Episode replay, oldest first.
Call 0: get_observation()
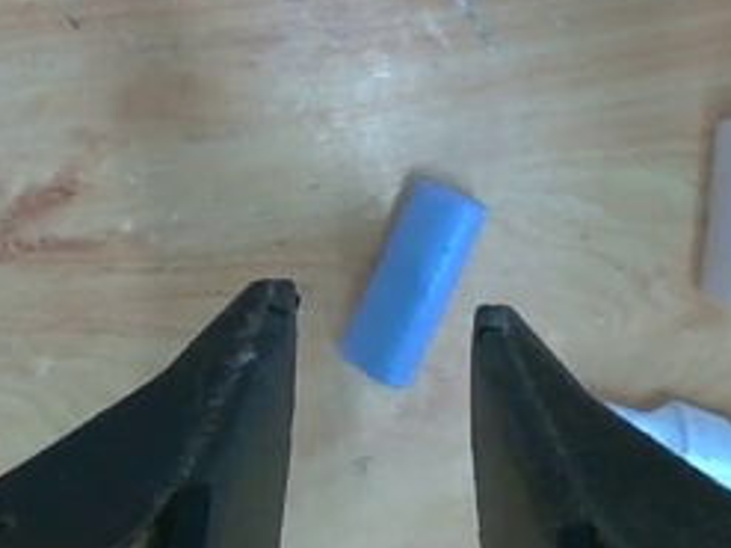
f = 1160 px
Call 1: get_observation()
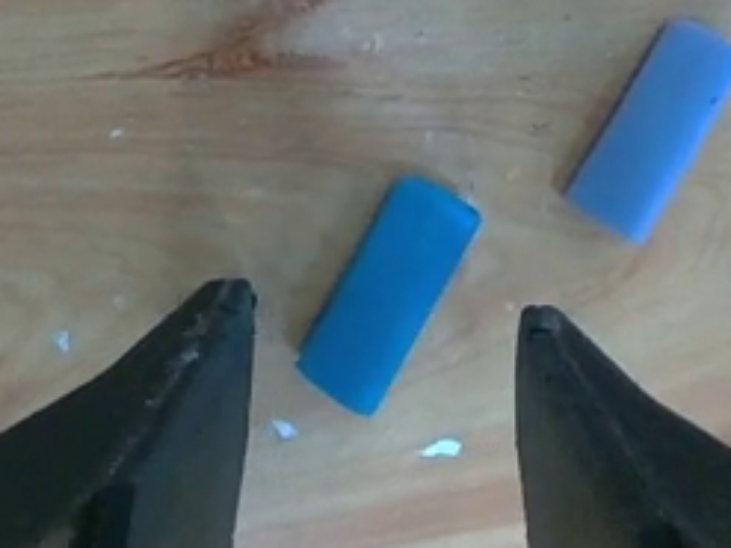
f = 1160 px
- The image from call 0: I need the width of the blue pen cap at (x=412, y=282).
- 1.2cm.
